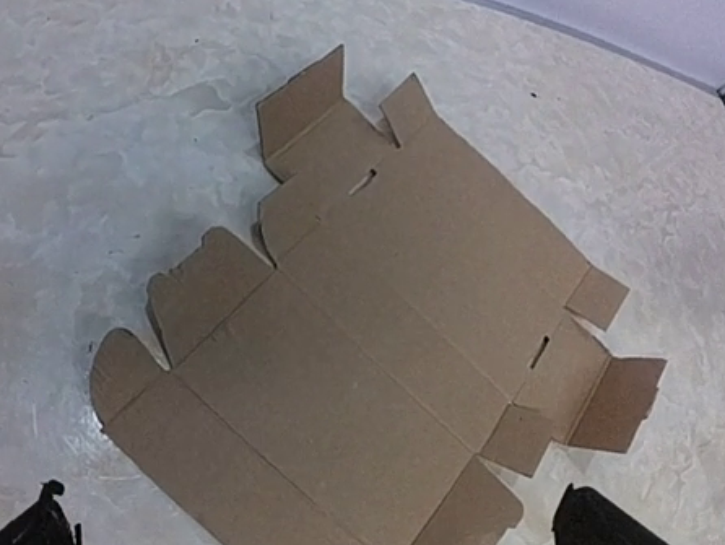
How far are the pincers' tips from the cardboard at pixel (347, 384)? I'd put it at 24.4 cm.
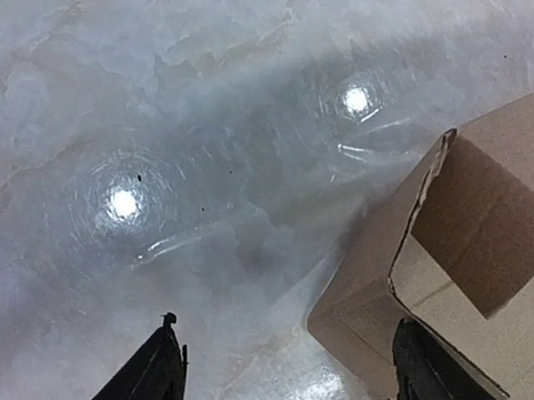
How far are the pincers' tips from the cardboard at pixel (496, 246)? I'd put it at 6.8 cm.
